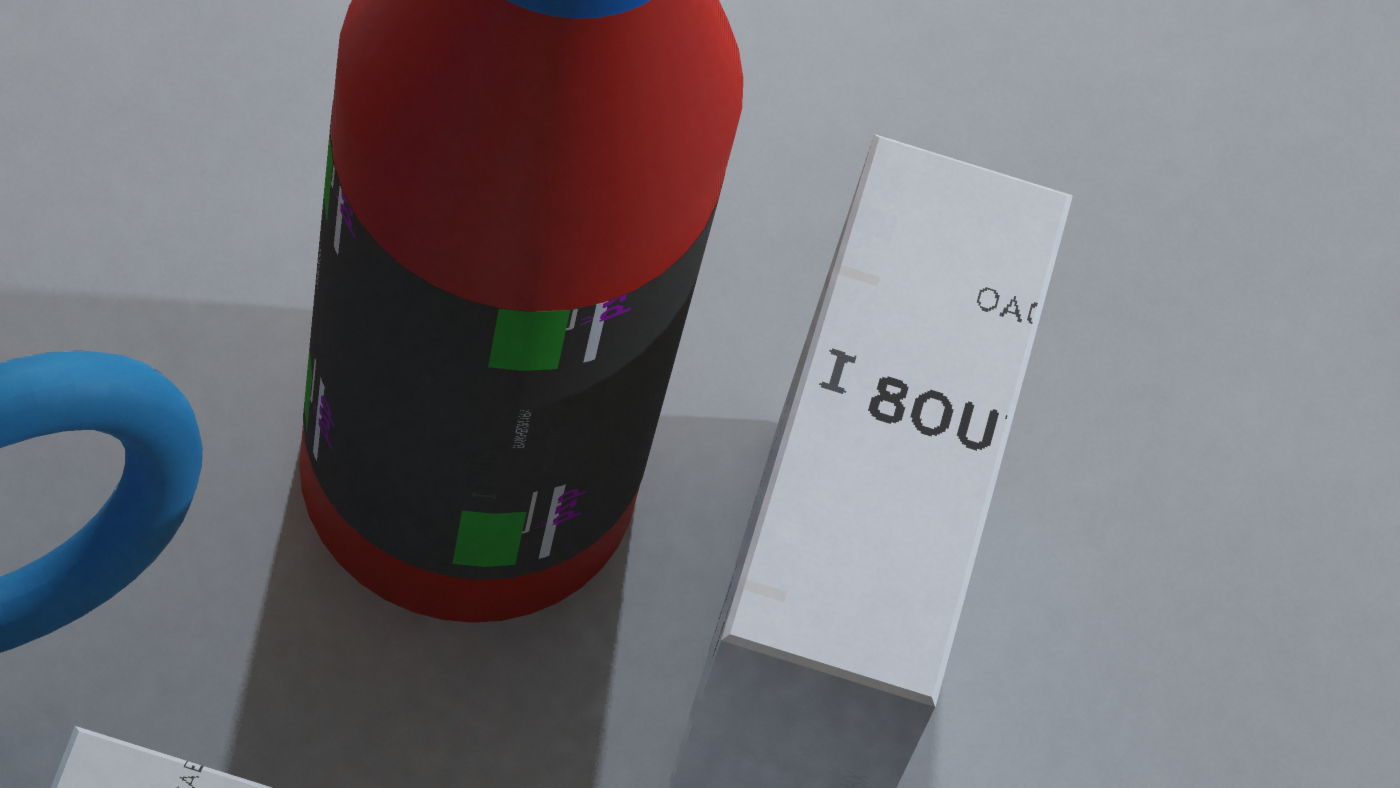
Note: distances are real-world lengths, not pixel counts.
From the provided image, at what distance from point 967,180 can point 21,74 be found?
16.4 centimetres

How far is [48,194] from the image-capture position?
1.887ft

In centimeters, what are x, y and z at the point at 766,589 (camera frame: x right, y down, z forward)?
(0.8, 2.4, 46.8)

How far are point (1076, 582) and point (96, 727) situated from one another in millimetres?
146

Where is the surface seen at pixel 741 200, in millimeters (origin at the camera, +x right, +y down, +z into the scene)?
(6, -30, 591)

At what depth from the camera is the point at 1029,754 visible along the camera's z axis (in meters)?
0.554

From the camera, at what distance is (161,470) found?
488 mm

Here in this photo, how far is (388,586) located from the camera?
547mm

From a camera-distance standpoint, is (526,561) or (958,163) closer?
(958,163)

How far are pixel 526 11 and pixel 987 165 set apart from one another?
17.9cm

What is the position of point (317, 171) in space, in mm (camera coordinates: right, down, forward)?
(-59, -34, 583)

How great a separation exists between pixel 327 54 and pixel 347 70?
0.134 metres

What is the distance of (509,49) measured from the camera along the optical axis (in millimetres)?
438

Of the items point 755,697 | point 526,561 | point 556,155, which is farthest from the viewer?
point 526,561

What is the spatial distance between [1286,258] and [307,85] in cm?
15.6

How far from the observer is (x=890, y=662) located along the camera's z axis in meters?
0.465

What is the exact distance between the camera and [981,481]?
47.9 cm

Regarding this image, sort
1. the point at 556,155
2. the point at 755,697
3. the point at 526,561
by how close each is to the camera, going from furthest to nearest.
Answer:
the point at 526,561 > the point at 755,697 > the point at 556,155

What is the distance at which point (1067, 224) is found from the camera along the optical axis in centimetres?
59.7

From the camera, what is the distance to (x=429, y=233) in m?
0.460

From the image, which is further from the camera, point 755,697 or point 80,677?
point 80,677

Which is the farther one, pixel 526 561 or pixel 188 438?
pixel 526 561

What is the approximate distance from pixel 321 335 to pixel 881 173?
0.079m
